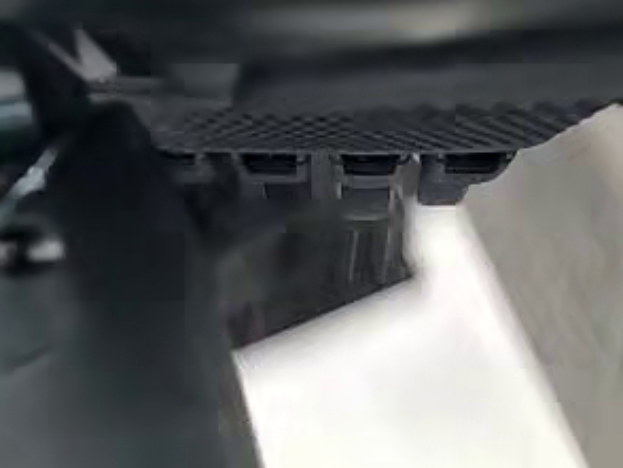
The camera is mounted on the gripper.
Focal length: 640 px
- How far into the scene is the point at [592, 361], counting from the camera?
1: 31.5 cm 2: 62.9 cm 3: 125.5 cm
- 2
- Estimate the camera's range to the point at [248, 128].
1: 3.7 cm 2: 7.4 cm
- 2
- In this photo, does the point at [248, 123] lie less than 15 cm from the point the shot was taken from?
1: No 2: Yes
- 2
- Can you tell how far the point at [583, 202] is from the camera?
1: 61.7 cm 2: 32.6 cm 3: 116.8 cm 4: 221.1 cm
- 1
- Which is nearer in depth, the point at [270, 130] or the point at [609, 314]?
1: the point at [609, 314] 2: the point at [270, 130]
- 2
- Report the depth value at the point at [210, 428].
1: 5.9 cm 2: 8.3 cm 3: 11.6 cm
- 1
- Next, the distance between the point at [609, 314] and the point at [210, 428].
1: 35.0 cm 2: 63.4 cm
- 2
